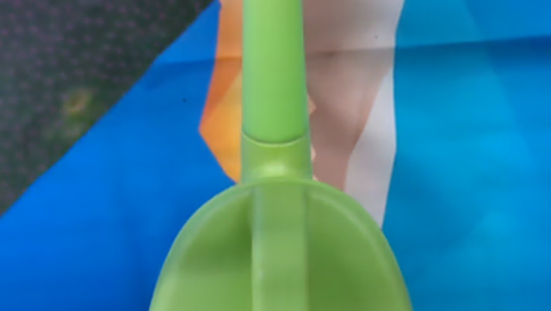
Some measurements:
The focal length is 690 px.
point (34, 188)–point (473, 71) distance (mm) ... 311
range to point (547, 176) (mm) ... 479
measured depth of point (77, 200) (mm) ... 491
